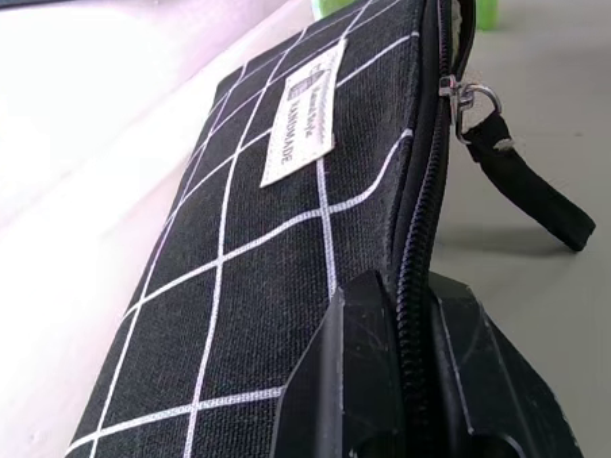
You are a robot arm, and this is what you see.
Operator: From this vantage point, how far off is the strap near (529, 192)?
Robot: 5.6 inches
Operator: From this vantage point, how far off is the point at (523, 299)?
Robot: 5.5 inches
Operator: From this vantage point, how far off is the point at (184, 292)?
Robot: 5.8 inches
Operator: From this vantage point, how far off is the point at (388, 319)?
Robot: 2.8 inches
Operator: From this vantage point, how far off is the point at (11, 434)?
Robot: 6.2 inches
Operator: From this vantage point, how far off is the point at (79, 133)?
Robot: 11.9 inches
